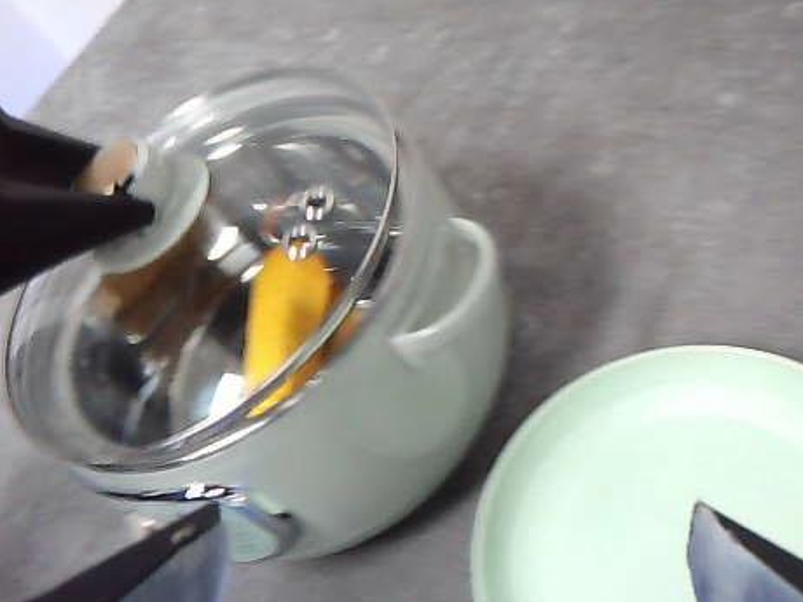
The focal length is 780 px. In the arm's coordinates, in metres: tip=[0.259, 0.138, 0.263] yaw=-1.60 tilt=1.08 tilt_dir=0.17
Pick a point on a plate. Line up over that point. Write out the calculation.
Plate: pixel (638, 522)
Going straight down, the gripper lands: below the picture
Offset right in the picture ≈ 0.006 m
Offset up in the picture ≈ 0.118 m
Picture right, in the arm's axes = (cos(yaw), sin(yaw)) = (cos(-1.60), sin(-1.60)) = (-0.029, -1.000)
Picture up, in the arm's axes = (-sin(yaw), cos(yaw)) = (1.000, -0.029)
Move = offset right × picture right + offset up × picture up = 0.006 × (-0.029, -1.000) + 0.118 × (1.000, -0.029) = (0.118, -0.009) m
Goal = tip + move = (0.259, 0.138) + (0.118, -0.009) = (0.377, 0.129) m
Length of the move = √(0.118² + (-0.009)²) = 0.118 m
Lined up before the move (within 0.02 m)? 0.118 ≥ 0.02, so no
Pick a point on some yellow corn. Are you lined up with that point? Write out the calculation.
Yellow corn: pixel (285, 313)
Going straight down, the gripper lands: below the picture
Offset right in the picture ≈ -0.163 m
Offset up in the picture ≈ 0.238 m
Picture right, in the arm's axes = (cos(yaw), sin(yaw)) = (cos(-1.60), sin(-1.60)) = (-0.029, -1.000)
Picture up, in the arm's axes = (-sin(yaw), cos(yaw)) = (1.000, -0.029)
Move = offset right × picture right + offset up × picture up = -0.163 × (-0.029, -1.000) + 0.238 × (1.000, -0.029) = (0.243, 0.156) m
Goal = tip + move = (0.259, 0.138) + (0.243, 0.156) = (0.502, 0.294) m
Length of the move = √(0.243² + 0.156²) = 0.289 m
Lined up (within 0.02 m)? 0.289 ≥ 0.02, so no
